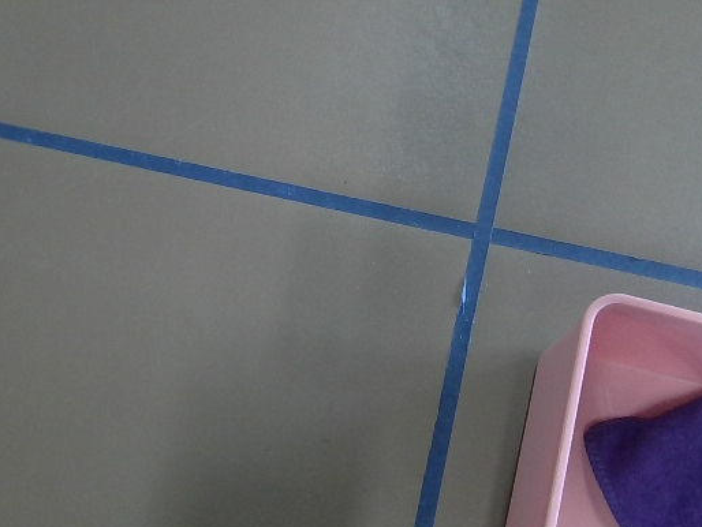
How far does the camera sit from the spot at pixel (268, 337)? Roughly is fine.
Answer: about 0.36 metres
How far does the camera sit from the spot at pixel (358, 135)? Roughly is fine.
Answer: about 0.39 metres
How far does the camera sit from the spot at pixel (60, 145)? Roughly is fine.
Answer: about 0.39 metres
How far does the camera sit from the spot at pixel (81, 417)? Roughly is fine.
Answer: about 0.35 metres
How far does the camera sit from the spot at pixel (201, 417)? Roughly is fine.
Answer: about 0.35 metres
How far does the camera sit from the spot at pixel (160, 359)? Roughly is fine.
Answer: about 0.36 metres
